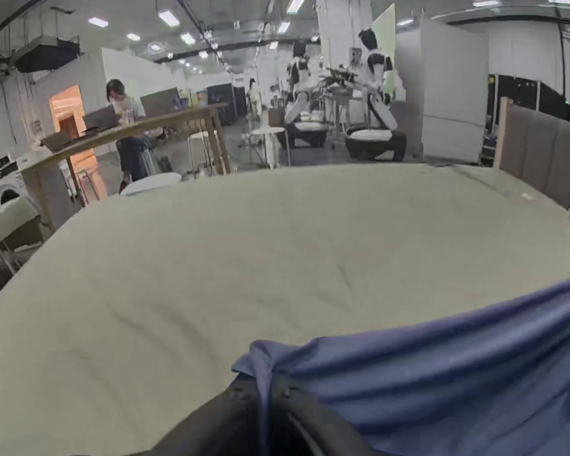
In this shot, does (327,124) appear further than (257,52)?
No

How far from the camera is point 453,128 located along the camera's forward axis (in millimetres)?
2688

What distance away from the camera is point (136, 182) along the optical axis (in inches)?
44.62

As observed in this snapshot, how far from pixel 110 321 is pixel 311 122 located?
12.113 feet

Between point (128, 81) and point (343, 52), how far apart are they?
5322 mm

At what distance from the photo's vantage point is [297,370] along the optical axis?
0.129 metres

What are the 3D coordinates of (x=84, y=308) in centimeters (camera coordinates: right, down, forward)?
(-35.4, 13.2, 34.8)

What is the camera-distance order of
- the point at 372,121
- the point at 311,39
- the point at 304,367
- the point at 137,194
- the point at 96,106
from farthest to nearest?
the point at 311,39, the point at 96,106, the point at 372,121, the point at 137,194, the point at 304,367

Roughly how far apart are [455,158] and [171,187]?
11.069ft

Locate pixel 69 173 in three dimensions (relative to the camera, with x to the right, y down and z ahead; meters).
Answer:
(-2.173, -0.656, 2.020)

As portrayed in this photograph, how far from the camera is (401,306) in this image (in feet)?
1.104

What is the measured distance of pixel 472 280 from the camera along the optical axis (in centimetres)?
37.2

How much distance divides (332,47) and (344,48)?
255mm

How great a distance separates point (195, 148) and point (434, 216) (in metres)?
2.671

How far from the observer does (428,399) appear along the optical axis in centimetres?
12.7

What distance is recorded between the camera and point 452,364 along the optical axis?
0.132m

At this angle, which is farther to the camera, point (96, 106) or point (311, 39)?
point (311, 39)

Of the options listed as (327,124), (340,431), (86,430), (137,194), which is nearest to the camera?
(340,431)

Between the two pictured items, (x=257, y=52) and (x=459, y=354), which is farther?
(x=257, y=52)

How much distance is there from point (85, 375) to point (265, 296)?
0.937 feet

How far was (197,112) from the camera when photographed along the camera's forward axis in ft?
4.884

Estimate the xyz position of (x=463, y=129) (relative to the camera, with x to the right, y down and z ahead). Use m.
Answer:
(2.242, -1.303, 2.670)

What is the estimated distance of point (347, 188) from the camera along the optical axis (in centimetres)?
75.6
